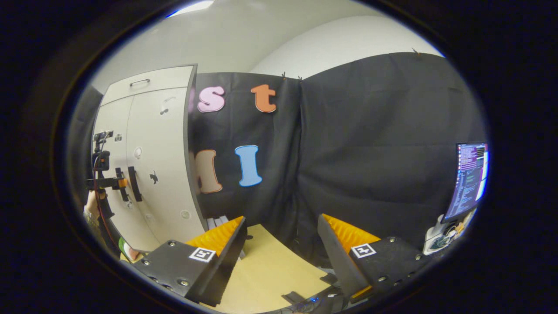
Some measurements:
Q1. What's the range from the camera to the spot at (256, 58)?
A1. 205.9 centimetres

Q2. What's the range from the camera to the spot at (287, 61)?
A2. 153.2 centimetres

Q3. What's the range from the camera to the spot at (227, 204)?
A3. 88.6 centimetres

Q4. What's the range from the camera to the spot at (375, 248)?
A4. 6.1 centimetres

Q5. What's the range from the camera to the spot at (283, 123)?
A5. 102.8 centimetres

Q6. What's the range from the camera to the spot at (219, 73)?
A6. 86.6 centimetres

